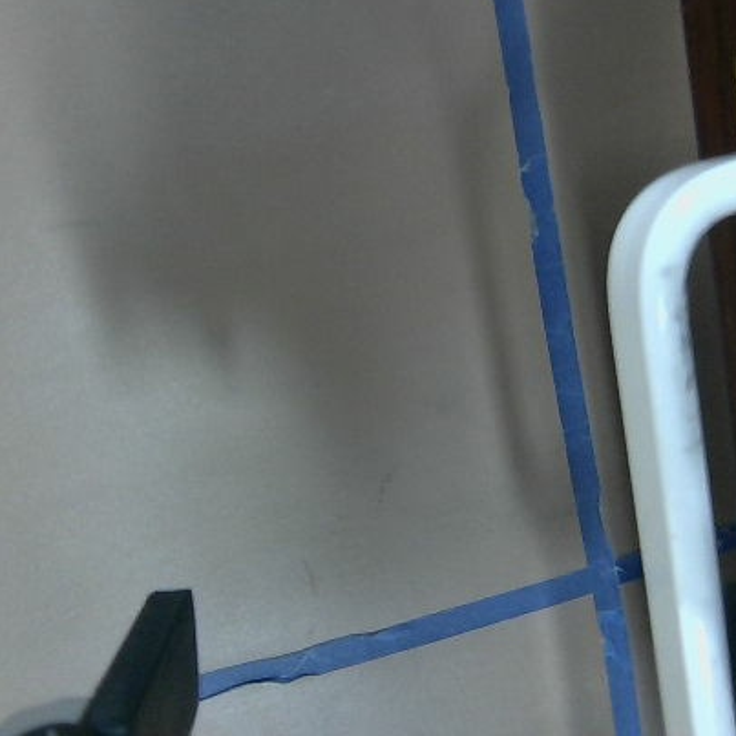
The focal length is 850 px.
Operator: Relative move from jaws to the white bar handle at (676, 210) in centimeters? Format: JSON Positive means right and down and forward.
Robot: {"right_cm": 4.9, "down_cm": -7.4, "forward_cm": 2.6}
